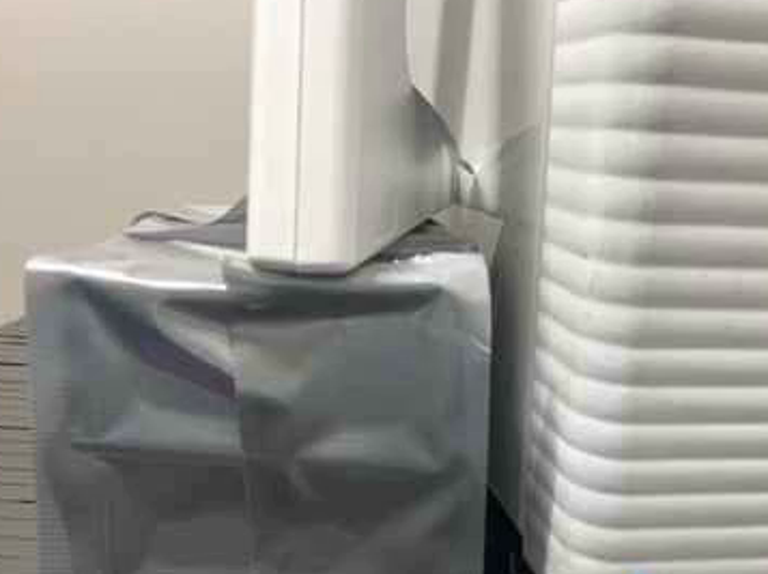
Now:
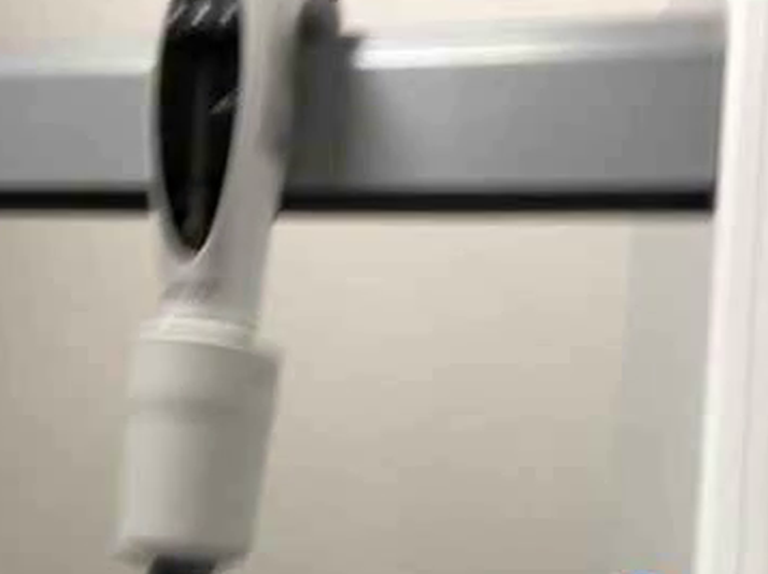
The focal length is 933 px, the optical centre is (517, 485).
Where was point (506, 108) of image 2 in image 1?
out of view
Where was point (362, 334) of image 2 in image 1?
out of view
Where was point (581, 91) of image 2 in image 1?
out of view
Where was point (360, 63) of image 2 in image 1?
out of view
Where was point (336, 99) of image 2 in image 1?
out of view
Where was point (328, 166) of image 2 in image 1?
out of view
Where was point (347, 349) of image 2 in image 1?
out of view
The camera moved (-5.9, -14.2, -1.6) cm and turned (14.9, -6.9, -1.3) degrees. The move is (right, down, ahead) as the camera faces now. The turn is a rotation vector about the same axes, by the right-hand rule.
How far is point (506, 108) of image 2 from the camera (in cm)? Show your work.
Same point in image 1: out of view, so can't triangulate
Depth by eye ≈ 25.7 cm
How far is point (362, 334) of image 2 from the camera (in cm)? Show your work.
Same point in image 1: out of view, so can't triangulate
Depth by eye ≈ 93.2 cm
